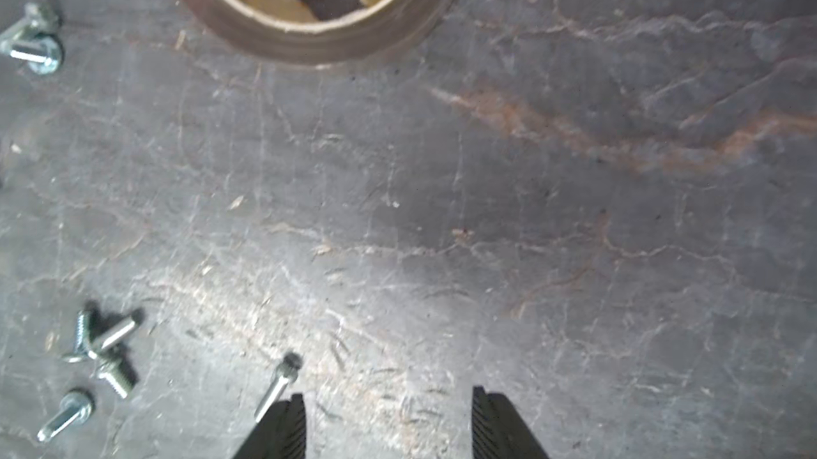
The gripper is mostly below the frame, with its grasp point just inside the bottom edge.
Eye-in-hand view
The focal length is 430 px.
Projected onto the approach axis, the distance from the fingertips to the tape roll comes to 6.1 cm.
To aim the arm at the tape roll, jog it 0.4 cm left and 7.1 cm up.
